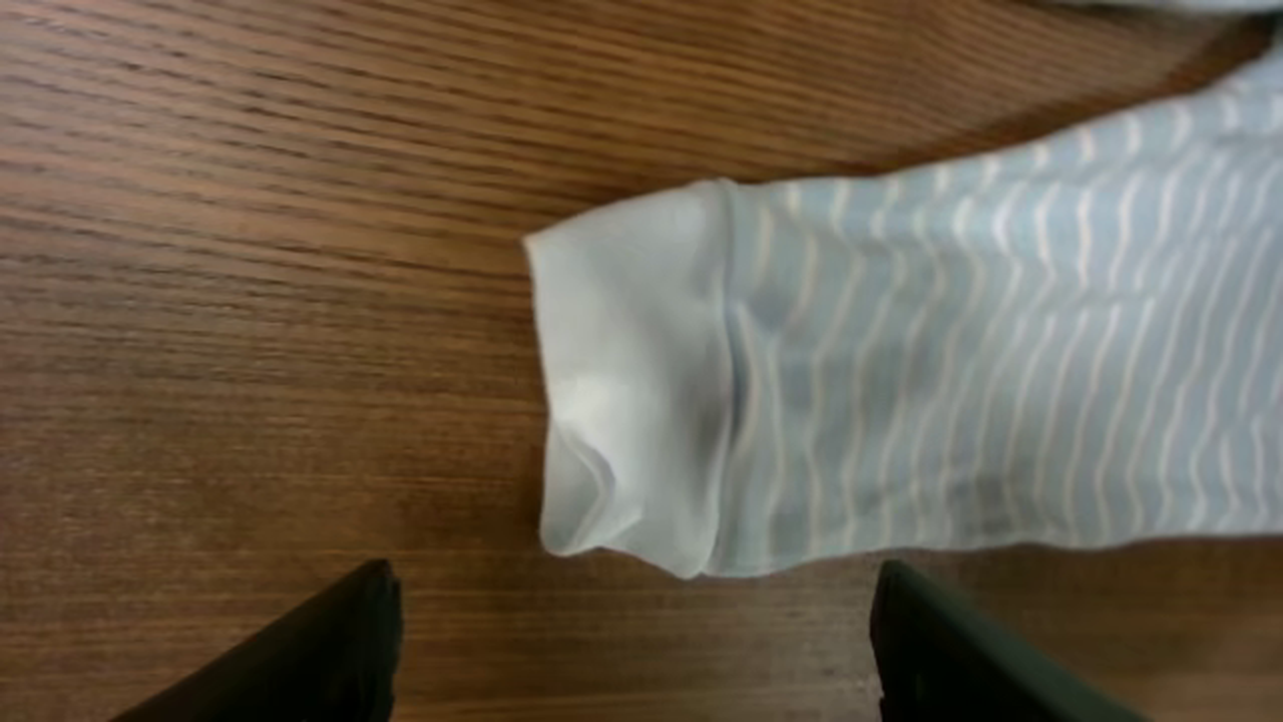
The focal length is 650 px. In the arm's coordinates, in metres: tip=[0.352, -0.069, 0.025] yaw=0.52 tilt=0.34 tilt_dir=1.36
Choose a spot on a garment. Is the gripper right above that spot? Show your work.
Garment: at (937, 357)
Where the gripper would land: (594, 493)
Error right in the image ≈ 0.077 m
Error up in the image ≈ 0.025 m
Image right, in the arm's axes = (cos(yaw), sin(yaw)) = (cos(0.52), sin(0.52)) = (0.868, 0.497)
Image up, in the arm's axes = (-sin(yaw), cos(yaw)) = (-0.497, 0.868)
Move = error right × image right + error up × image up = 0.077 × (0.868, 0.497) + 0.025 × (-0.497, 0.868) = (0.054, 0.060) m
Goal = tip + move = (0.352, -0.069) + (0.054, 0.060) = (0.406, -0.009) m
Length of the move = √(0.054² + 0.060²) = 0.081 m
Lined up (within 0.02 m)? 0.081 ≥ 0.02, so no
